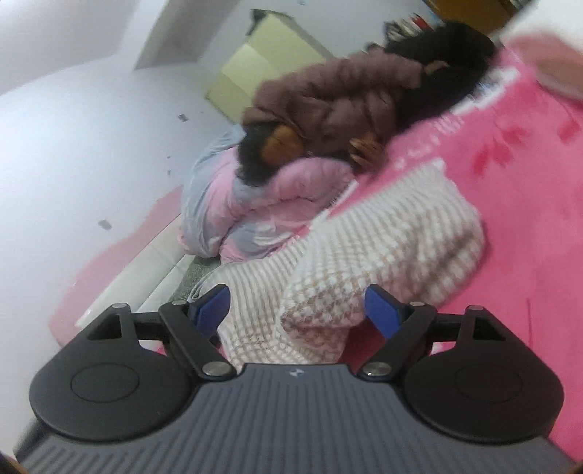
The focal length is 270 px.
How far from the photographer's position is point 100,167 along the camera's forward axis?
1.475m

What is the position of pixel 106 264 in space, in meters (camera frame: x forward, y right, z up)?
(1.255, -1.067, -0.192)

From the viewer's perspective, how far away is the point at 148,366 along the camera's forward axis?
54mm

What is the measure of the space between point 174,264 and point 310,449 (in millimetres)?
1588

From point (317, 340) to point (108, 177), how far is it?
187.1cm

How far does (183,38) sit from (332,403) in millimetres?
3435

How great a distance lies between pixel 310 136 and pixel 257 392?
830mm

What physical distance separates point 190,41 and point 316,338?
130.24 inches

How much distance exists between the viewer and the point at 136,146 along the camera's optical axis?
5.663ft

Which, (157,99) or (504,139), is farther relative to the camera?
(157,99)

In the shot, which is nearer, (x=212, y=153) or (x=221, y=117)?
(x=212, y=153)

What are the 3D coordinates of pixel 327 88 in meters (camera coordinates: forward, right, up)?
(0.752, 0.094, 0.433)

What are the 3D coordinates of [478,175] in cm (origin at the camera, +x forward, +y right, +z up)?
(30.9, 25.1, 7.6)

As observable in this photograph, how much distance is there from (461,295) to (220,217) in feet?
3.034

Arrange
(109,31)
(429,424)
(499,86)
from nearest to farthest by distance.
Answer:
1. (429,424)
2. (499,86)
3. (109,31)

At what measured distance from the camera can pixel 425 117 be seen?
0.640m

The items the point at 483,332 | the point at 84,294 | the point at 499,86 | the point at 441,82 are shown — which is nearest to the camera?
the point at 483,332

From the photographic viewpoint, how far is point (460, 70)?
1.669 feet

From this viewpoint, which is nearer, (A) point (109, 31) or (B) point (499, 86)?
(B) point (499, 86)

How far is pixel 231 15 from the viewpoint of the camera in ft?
6.716

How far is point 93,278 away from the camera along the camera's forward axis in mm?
1168

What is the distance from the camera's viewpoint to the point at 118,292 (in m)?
1.191

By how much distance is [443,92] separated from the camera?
1.802 ft
